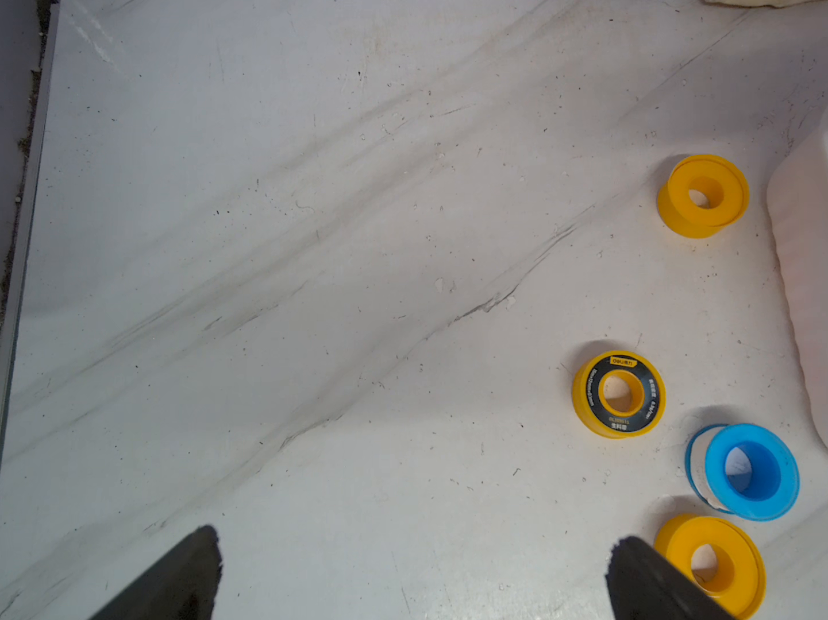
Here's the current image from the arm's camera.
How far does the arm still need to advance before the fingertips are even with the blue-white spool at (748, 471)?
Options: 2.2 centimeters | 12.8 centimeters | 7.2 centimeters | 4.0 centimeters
12.8 centimeters
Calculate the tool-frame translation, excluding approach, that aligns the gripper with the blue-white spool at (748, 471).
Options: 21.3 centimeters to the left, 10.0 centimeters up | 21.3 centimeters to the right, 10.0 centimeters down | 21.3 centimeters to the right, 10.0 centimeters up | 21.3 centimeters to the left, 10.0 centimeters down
21.3 centimeters to the right, 10.0 centimeters down
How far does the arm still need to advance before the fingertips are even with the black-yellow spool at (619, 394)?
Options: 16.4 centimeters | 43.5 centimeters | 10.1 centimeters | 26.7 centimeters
16.4 centimeters
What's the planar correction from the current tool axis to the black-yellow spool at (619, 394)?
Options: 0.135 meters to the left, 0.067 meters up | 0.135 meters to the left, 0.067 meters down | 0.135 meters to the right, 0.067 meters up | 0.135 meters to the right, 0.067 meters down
0.135 meters to the right, 0.067 meters down
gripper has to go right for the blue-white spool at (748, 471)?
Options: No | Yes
Yes
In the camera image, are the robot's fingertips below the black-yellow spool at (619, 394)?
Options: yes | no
yes
